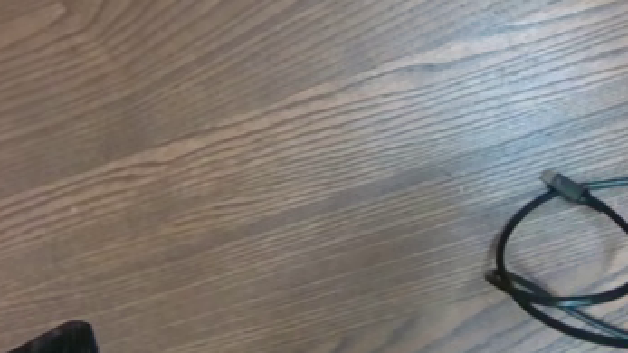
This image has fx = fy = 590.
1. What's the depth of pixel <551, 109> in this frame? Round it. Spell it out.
thirty-six centimetres
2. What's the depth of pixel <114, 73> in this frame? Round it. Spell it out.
forty-four centimetres
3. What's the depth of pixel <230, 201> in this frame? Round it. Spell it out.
forty-two centimetres
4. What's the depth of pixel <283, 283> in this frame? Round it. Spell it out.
forty-one centimetres
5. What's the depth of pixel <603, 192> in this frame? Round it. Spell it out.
thirty-six centimetres
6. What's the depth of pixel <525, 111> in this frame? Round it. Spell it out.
thirty-seven centimetres
